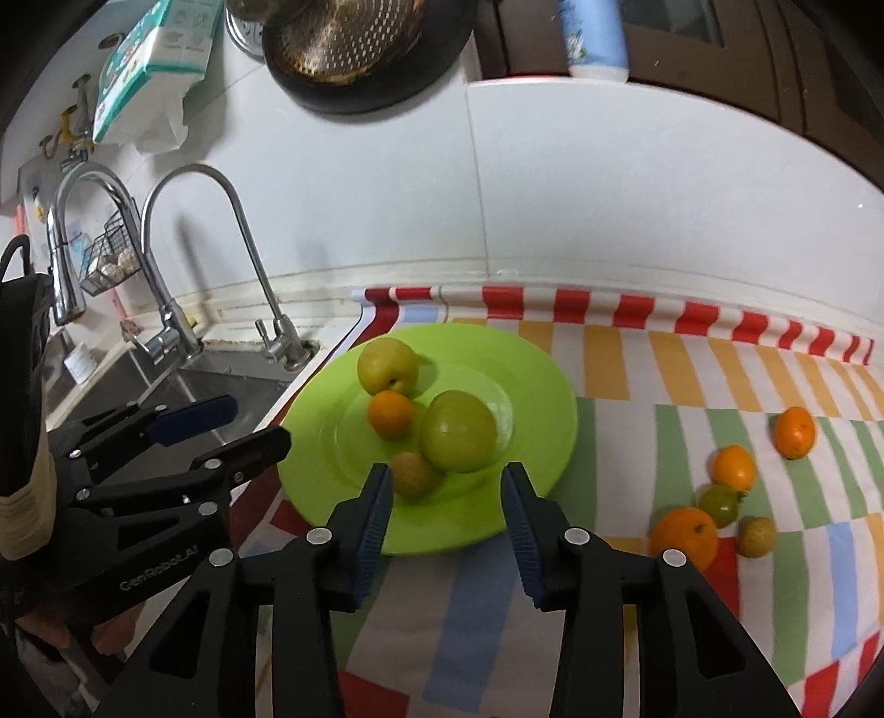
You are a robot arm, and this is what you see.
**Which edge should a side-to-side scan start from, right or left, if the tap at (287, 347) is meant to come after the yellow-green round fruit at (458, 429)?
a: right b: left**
a

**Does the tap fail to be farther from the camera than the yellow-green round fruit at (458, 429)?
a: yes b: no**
b

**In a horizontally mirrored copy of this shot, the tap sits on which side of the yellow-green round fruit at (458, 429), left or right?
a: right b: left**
a

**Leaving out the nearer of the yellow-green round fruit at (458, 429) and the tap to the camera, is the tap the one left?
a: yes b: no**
a

